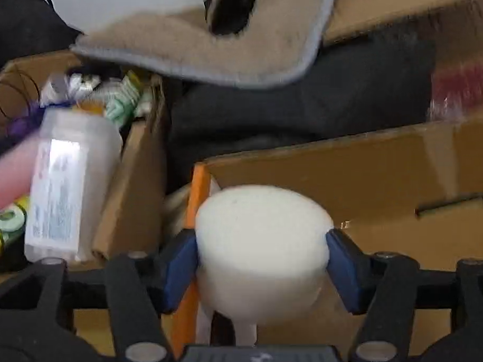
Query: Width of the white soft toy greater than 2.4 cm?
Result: yes
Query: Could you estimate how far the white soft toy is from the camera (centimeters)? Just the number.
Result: 13.6
